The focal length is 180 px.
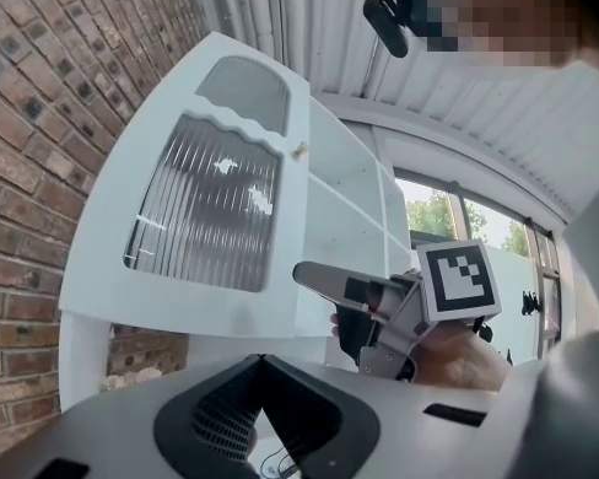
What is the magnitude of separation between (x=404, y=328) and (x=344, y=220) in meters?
0.465

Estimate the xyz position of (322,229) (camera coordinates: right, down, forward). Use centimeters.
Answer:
(7.8, -3.6, 64.6)

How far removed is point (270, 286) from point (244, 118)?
0.977 ft

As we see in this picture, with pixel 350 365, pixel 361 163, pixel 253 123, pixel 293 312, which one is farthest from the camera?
pixel 361 163

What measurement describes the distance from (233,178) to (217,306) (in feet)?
0.622

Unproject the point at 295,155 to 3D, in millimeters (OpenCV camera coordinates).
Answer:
(-5, -162, 345)

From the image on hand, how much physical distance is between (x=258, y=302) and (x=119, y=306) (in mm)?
168

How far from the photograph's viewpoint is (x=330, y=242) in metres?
0.749

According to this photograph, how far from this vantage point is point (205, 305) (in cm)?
19.0

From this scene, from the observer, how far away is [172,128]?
20.7 cm

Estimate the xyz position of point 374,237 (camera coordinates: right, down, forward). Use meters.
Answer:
(0.261, -0.009, 0.635)

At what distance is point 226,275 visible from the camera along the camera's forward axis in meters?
0.226

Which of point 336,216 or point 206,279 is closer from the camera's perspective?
point 206,279

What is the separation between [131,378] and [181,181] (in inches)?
16.51

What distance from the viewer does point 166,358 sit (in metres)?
0.572

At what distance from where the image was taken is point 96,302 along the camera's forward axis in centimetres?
11.3

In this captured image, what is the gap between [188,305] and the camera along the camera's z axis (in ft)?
0.582

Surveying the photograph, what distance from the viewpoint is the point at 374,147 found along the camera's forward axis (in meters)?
1.352

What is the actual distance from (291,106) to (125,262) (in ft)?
1.450

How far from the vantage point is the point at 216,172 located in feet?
0.829

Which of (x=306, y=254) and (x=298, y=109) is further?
(x=306, y=254)

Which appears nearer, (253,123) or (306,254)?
(253,123)

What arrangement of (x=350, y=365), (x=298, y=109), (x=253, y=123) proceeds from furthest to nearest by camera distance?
(x=350, y=365) → (x=298, y=109) → (x=253, y=123)
